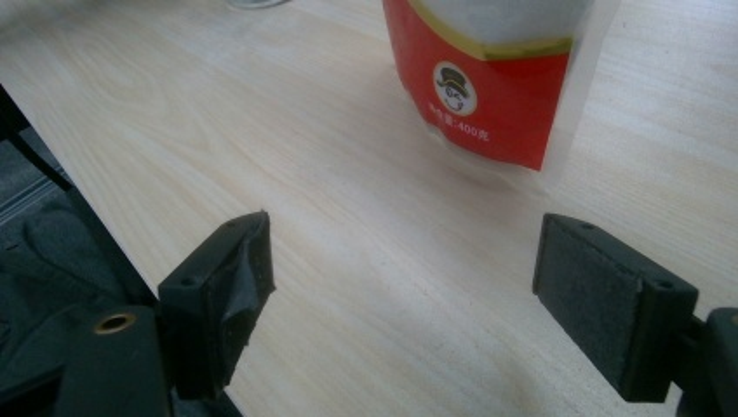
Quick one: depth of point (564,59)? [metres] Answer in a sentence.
The distance between the lens and point (564,59) is 0.113 metres.

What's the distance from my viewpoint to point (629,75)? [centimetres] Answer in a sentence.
The estimated depth of point (629,75) from the camera is 18.9 centimetres.

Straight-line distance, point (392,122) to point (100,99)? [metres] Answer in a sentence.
The straight-line distance between point (392,122) and point (100,99) is 0.212 metres.

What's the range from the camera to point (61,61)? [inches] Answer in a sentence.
The range from the camera to point (61,61) is 12.0 inches.

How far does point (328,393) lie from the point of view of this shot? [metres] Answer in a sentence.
Seen from the camera, point (328,393) lies at a depth of 0.126 metres.

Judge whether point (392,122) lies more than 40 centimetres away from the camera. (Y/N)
N

